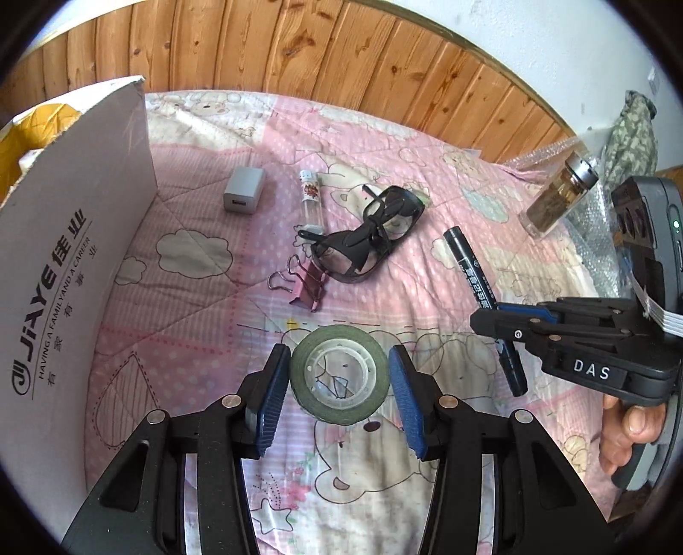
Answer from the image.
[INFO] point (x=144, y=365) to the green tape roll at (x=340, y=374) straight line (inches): 5
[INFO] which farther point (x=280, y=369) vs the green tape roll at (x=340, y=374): green tape roll at (x=340, y=374)
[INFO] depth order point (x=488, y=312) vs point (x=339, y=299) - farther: point (x=339, y=299)
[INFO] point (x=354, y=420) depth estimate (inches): 4
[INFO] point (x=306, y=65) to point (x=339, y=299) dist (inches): 16
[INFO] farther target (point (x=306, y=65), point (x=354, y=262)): point (x=306, y=65)
